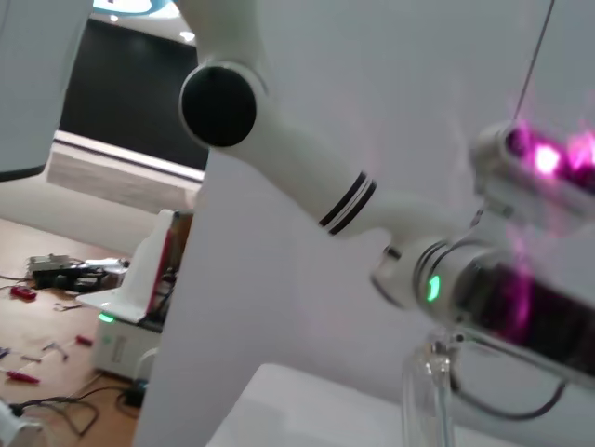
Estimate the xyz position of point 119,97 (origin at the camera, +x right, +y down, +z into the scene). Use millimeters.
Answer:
(-1312, -910, 4040)

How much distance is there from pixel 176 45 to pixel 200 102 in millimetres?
3780

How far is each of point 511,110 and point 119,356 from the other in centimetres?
175.4

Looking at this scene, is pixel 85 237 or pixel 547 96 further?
pixel 85 237

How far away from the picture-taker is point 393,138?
743 millimetres

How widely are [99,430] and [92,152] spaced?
300.9cm

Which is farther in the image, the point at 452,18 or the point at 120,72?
the point at 120,72

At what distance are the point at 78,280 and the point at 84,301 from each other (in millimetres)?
798

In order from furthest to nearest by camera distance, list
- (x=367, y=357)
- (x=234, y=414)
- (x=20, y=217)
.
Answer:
1. (x=20, y=217)
2. (x=367, y=357)
3. (x=234, y=414)

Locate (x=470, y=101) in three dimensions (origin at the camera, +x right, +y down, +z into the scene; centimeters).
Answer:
(21.0, -15.6, 71.2)

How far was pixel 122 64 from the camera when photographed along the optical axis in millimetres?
3993

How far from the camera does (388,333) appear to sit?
778 mm

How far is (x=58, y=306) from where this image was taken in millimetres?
2587

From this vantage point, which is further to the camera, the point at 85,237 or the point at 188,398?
the point at 85,237

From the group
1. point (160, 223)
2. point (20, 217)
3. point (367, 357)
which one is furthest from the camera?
point (20, 217)

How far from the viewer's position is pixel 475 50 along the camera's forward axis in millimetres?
701

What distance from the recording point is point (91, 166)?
173.35 inches

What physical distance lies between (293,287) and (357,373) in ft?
0.49

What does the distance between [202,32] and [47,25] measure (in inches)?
7.29

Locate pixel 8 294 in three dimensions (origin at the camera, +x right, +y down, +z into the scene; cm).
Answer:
(-131.7, 31.1, 254.0)

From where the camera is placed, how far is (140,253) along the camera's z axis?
202.8 cm

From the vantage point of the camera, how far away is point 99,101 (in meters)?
4.07

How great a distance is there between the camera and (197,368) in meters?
0.82
